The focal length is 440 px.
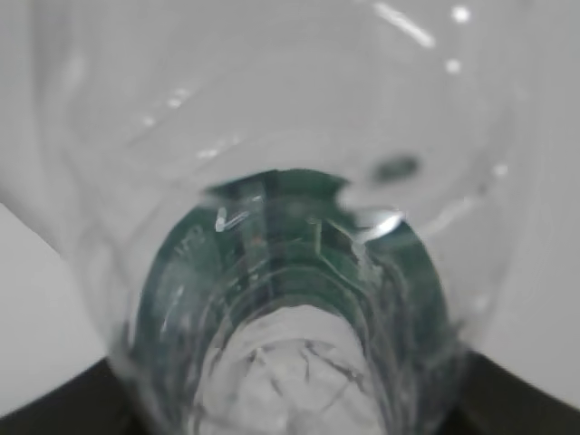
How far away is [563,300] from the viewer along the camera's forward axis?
351mm

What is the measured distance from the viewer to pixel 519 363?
15.05 inches

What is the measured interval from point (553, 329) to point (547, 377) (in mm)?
47

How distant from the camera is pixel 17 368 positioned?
0.40m

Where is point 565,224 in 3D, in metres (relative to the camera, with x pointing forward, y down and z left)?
(0.339, 0.018, -0.207)

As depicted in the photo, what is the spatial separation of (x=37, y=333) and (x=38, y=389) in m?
0.08

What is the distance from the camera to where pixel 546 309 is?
359mm

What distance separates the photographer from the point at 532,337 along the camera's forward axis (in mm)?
370

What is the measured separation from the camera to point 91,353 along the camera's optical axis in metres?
0.46

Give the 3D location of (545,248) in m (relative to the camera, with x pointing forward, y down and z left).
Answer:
(0.348, 0.037, -0.196)

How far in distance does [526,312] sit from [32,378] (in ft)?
1.41

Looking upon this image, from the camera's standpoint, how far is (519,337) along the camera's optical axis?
0.37 metres

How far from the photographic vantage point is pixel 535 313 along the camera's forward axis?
0.36 meters
